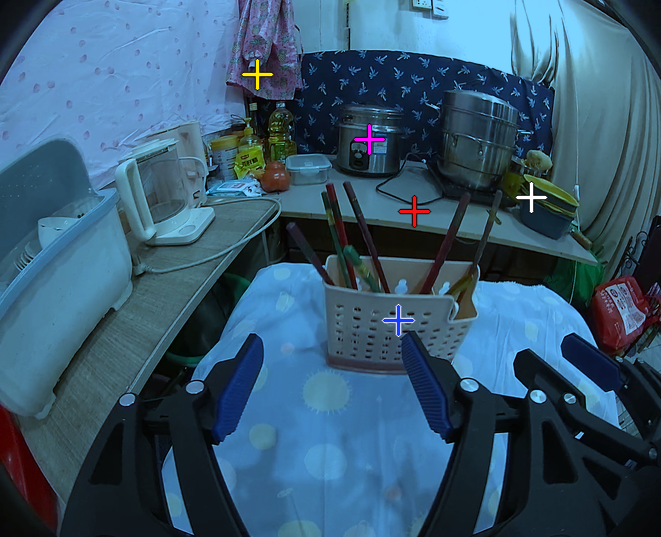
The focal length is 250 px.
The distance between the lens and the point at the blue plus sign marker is 26 cm.
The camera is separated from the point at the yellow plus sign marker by 79 cm.
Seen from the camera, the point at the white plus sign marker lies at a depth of 57 cm.
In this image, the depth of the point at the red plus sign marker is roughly 66 cm.
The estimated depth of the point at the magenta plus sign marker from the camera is 76 cm.
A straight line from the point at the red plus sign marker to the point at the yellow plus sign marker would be 85 cm long.
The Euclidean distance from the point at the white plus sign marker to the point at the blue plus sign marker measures 67 cm.
